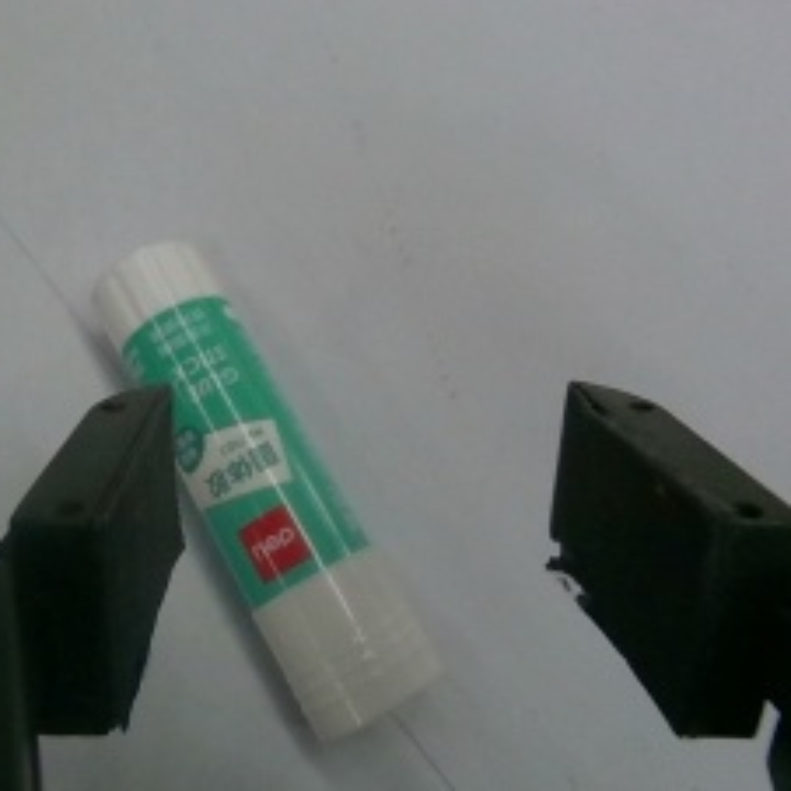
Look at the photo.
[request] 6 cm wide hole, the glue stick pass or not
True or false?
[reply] True.
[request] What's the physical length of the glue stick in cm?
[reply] 9.6
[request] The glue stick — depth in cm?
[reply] 13.7
